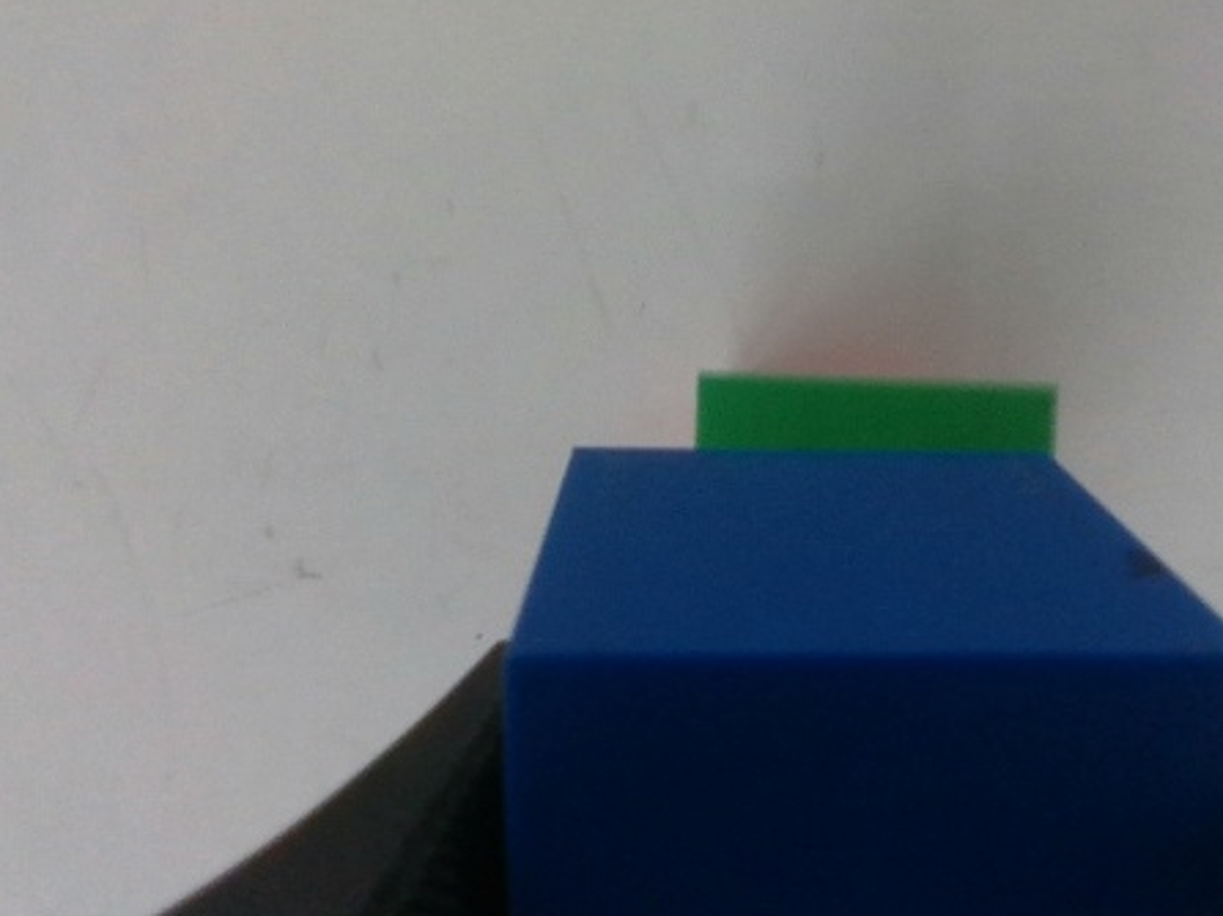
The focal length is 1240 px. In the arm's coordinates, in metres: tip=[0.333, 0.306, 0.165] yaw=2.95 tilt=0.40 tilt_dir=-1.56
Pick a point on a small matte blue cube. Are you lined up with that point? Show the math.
Small matte blue cube: pixel (881, 692)
Spot straight below the gripper: (826, 750)
Gap right in the picture ≈ 0.006 m
Gap up in the picture ≈ 0.008 m
Picture right, in the arm's axes = (cos(yaw), sin(yaw)) = (cos(2.95), sin(2.95)) = (-0.982, 0.190)
Picture up, in the arm's axes = (-sin(yaw), cos(yaw)) = (-0.190, -0.982)
Move = gap right · picture right + gap up · picture up = 0.006 · (-0.982, 0.190) + 0.008 · (-0.190, -0.982) = (-0.007, -0.007) m
New position = tip + move = (0.333, 0.306) + (-0.007, -0.007) = (0.326, 0.299) m
Distance to move = √((-0.007)² + (-0.007)²) = 0.010 m
Lined up (within 0.02 m)? 0.010 < 0.02, so yes
